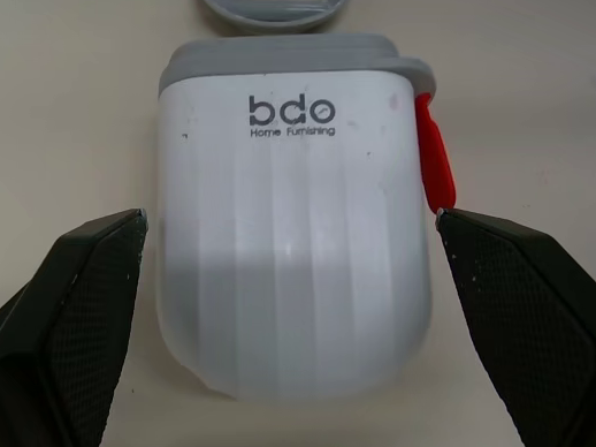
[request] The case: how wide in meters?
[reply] The width of the case is 0.060 metres.
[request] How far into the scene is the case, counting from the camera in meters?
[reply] The range from the camera to the case is 0.094 metres.
